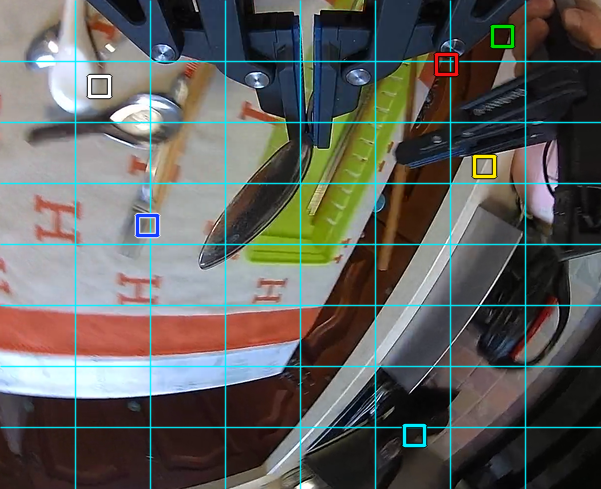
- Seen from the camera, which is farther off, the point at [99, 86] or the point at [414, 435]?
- The point at [414, 435]
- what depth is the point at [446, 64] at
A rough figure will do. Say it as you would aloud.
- Forty-three centimetres
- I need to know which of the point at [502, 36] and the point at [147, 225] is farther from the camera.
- The point at [502, 36]
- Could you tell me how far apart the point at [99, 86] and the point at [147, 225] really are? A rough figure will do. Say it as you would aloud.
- Thirteen centimetres
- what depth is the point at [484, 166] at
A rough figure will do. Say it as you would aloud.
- Thirty-seven centimetres
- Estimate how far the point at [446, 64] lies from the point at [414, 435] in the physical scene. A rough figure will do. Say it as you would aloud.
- Eighty centimetres
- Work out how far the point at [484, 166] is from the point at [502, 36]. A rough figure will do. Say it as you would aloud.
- Twenty-four centimetres
